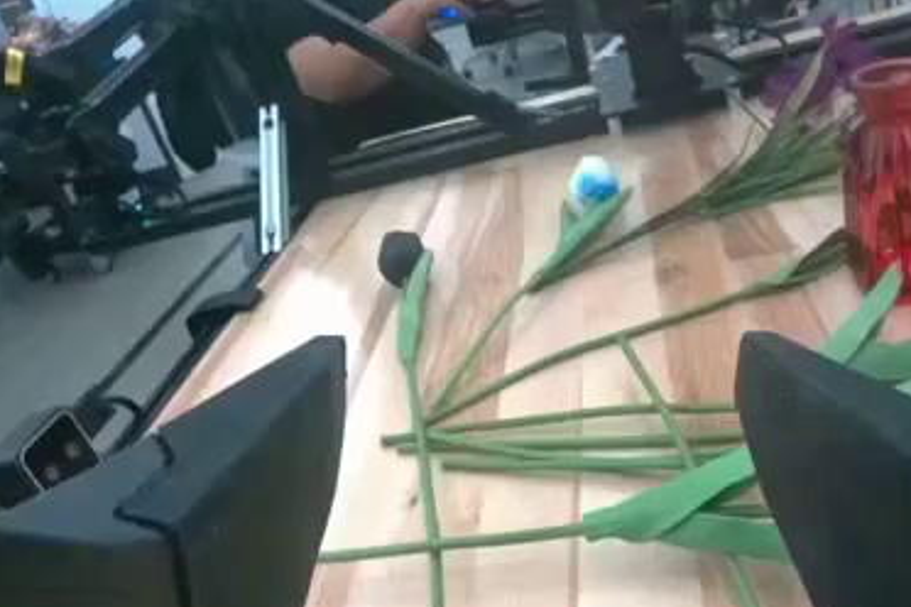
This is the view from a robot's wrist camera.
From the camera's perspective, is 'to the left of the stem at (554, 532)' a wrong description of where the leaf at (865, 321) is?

yes

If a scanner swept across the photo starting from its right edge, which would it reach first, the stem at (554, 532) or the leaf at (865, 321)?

the leaf

